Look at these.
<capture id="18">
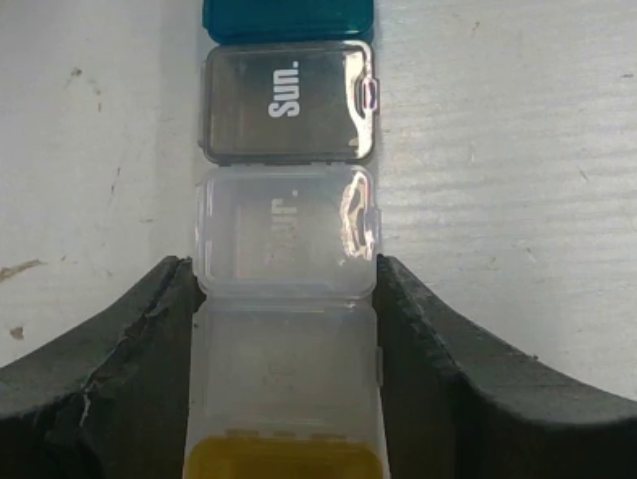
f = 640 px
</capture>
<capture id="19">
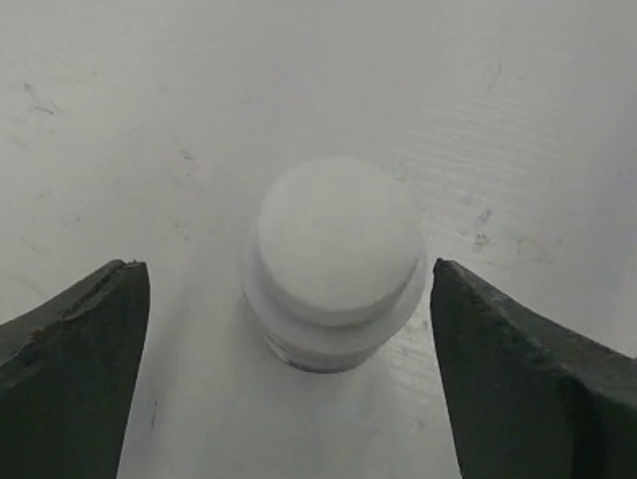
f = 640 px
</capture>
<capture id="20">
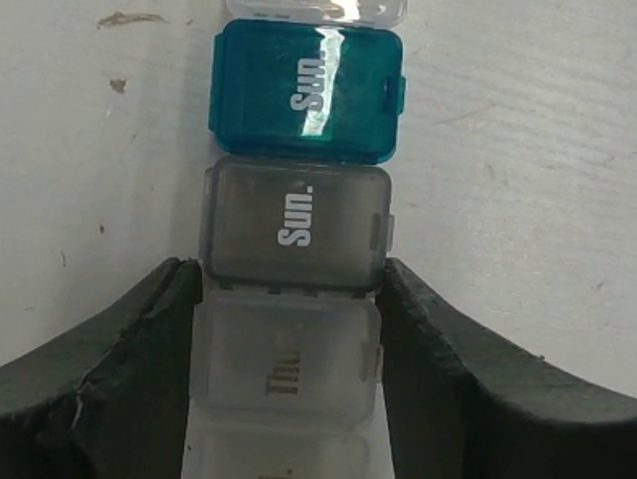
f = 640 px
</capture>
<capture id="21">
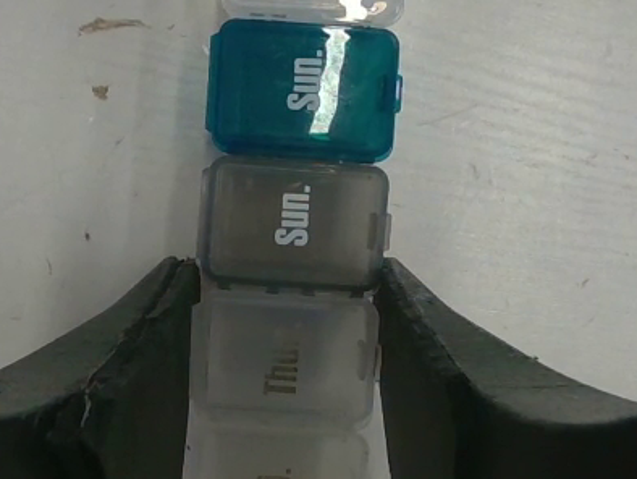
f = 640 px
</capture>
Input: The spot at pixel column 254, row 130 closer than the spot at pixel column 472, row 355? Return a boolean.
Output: false
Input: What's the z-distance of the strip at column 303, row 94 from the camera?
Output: Close to 12.9cm.
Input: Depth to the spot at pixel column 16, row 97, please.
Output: Around 14.8cm.
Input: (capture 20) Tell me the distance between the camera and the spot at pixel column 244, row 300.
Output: I'd say 13.4cm.
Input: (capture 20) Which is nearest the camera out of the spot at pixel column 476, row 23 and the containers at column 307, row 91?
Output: Pretty sure it's the containers at column 307, row 91.
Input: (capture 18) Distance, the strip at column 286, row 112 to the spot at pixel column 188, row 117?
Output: It comes to 3.9cm.
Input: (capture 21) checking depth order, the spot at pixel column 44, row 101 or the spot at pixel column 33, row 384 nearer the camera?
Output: The spot at pixel column 33, row 384 is nearer the lens.
